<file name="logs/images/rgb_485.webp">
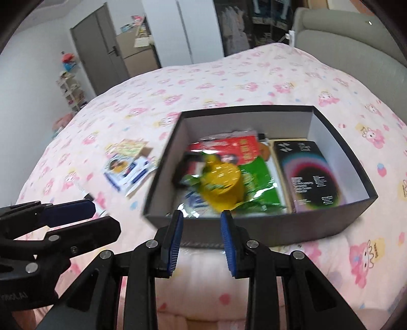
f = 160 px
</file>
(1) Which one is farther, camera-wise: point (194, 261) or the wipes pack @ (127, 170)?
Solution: wipes pack @ (127, 170)
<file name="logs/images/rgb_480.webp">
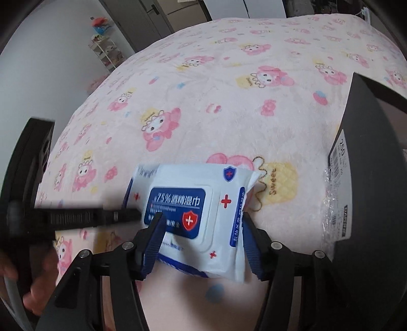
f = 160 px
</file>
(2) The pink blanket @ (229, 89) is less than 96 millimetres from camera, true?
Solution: nope
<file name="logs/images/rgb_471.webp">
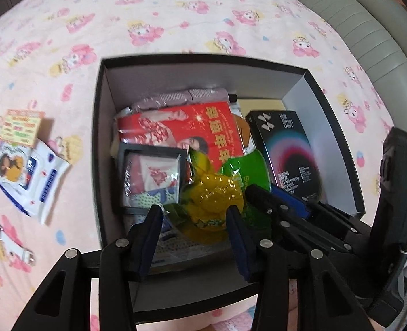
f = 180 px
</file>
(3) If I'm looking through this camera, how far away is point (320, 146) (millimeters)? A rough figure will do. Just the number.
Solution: 239
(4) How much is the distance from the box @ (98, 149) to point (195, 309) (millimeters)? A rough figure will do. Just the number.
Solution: 141
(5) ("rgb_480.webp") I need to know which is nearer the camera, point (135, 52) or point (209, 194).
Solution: point (209, 194)
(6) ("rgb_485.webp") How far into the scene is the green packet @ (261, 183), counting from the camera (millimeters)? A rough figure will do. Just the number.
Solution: 220
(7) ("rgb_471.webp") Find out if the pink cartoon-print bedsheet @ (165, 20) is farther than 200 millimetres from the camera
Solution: yep
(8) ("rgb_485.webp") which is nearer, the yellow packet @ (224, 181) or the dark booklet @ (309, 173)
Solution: yellow packet
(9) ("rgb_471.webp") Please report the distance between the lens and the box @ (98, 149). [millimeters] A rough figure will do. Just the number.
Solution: 121
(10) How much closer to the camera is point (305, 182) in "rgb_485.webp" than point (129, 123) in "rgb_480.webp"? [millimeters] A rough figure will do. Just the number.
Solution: 64
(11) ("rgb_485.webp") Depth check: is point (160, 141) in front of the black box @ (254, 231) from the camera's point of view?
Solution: nope
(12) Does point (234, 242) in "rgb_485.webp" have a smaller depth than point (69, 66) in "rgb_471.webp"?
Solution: yep
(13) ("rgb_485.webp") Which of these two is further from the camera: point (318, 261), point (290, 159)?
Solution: point (290, 159)
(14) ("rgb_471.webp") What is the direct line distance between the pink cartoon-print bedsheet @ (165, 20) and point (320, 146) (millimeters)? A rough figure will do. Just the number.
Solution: 415
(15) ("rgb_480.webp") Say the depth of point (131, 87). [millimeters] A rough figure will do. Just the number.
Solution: 383
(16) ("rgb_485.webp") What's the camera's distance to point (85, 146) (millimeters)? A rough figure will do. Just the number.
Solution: 497
